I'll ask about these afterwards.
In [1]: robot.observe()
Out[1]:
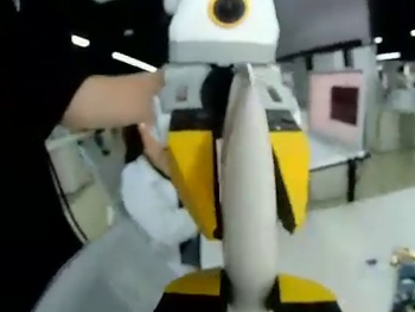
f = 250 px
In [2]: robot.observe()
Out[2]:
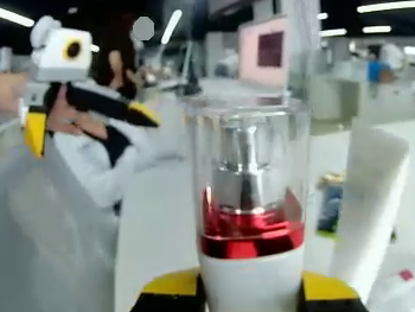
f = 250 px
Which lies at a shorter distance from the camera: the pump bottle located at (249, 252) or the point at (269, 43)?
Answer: The pump bottle located at (249, 252) is in front.
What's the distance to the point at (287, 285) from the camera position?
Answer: Estimated at 0.078 metres.
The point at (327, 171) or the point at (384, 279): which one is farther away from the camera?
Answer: Looks like the point at (327, 171).
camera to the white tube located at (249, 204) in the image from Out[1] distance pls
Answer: Its depth is about 0.091 metres.
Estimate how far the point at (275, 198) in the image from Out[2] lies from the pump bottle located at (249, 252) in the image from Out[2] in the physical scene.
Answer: Roughly 0.019 metres in a straight line.
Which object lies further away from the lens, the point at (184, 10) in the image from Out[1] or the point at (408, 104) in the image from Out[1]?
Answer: My answer is the point at (408, 104) in the image from Out[1].
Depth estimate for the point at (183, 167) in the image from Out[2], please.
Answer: Depth: 0.602 metres.
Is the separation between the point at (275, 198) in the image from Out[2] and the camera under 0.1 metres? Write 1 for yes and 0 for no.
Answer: 1
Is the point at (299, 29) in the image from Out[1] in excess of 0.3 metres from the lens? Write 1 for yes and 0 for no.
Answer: 1
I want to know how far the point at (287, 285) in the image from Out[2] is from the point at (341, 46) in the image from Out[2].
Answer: It's about 5.285 metres.
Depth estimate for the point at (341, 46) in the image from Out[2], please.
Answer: I'd say 4.125 metres.
